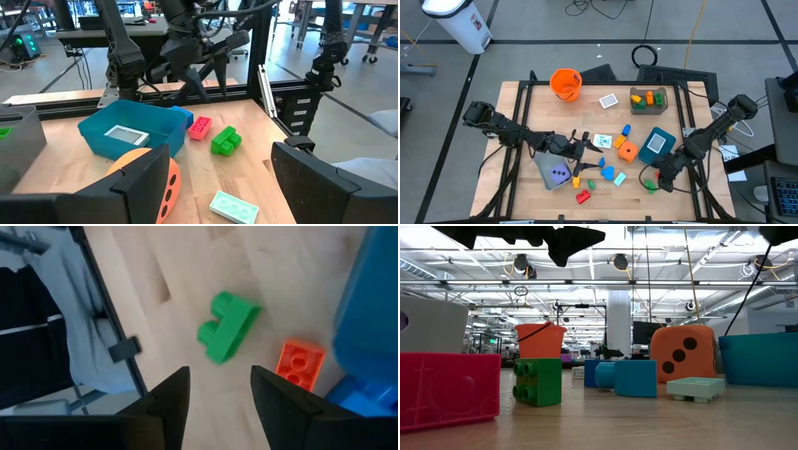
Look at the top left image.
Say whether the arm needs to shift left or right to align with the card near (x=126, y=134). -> Going by the photo, left.
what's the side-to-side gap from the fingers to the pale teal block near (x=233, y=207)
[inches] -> I'd say 1.5 in to the right.
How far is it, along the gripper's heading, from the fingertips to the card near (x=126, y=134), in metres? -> About 0.277 m along the axis.
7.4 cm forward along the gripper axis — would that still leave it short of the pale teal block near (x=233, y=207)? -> Yes
